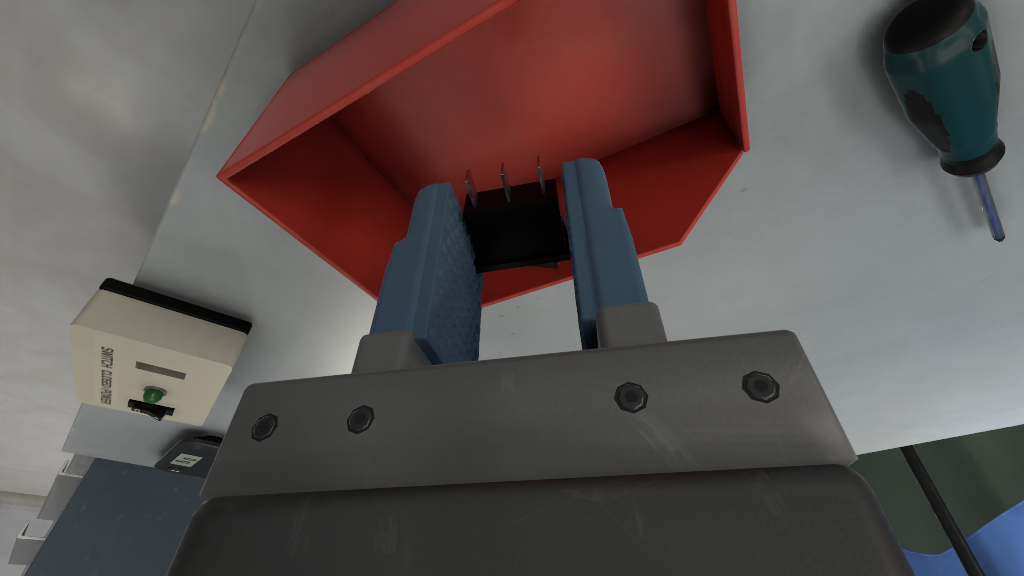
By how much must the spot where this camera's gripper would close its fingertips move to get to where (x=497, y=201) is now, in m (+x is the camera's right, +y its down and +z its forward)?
(-0.006, -0.004, -0.010)

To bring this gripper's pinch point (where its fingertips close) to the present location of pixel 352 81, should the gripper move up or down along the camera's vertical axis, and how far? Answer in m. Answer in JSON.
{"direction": "up", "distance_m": 0.037}

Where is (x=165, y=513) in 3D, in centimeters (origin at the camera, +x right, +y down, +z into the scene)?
(-61.6, 40.1, 74.2)

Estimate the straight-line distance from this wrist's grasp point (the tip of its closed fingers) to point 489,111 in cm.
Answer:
8.0

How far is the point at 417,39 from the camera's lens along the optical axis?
0.354 ft

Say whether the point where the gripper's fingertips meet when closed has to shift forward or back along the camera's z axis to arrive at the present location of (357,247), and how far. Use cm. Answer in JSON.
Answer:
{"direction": "forward", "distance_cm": 4.9}

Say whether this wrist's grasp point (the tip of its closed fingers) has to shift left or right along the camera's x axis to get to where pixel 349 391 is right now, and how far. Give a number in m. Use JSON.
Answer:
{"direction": "left", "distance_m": 0.030}

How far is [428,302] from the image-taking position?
9.1 cm

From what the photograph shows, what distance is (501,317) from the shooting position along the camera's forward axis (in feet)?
1.034

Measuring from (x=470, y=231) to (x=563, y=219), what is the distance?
28 mm

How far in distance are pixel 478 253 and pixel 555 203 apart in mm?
29

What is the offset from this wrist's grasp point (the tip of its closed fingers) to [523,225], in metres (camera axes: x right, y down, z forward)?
(0.001, 0.003, -0.009)

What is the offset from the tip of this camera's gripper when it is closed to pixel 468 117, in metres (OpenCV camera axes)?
(-0.021, -0.056, 0.057)

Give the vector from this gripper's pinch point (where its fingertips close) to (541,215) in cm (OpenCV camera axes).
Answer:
(0.7, 0.0, -1.2)

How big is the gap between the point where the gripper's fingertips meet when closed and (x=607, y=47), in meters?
0.088

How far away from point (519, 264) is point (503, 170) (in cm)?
3.0

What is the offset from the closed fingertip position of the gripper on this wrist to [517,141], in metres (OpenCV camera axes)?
(0.001, -0.048, 0.066)

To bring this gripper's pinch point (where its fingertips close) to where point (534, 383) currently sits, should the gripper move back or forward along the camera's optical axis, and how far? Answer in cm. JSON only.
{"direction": "back", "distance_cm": 6.4}

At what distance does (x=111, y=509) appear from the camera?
2.289ft

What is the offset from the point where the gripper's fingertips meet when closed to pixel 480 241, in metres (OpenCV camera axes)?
(-0.011, 0.007, -0.005)
